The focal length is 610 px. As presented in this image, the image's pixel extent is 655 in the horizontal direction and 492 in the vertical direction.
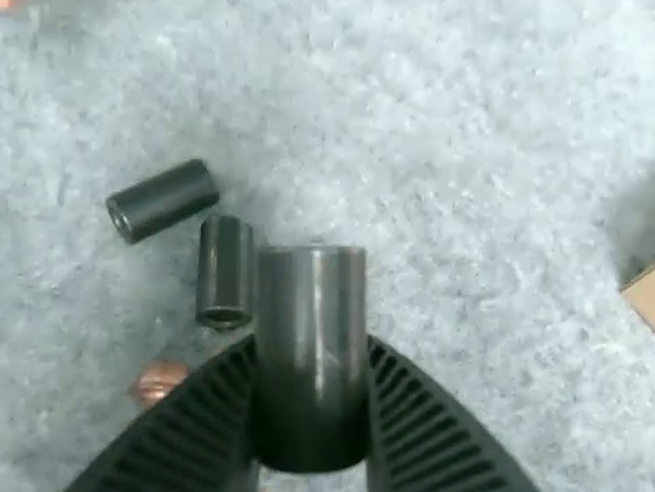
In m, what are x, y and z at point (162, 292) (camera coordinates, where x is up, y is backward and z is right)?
(-0.015, -0.201, -0.053)

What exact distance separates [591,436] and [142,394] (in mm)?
146

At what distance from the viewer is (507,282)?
231 millimetres

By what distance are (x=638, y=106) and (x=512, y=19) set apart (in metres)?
0.08

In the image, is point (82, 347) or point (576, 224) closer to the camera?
point (82, 347)

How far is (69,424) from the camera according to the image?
0.579 feet

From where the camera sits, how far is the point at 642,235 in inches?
10.17

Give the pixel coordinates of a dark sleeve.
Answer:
(311,292)

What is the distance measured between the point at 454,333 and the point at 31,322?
0.14 meters

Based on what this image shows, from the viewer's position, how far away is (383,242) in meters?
0.23

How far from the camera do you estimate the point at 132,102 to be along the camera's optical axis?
9.26 inches

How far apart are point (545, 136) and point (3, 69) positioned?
8.83 inches

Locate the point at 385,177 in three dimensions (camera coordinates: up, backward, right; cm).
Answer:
(2.7, -24.3, 2.3)

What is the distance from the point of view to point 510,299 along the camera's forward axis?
227 millimetres

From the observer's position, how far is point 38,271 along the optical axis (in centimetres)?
19.6

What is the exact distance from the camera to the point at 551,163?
0.877ft

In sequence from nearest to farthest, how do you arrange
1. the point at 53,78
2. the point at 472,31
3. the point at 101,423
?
the point at 101,423 < the point at 53,78 < the point at 472,31

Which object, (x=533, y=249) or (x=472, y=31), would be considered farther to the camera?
(x=472, y=31)
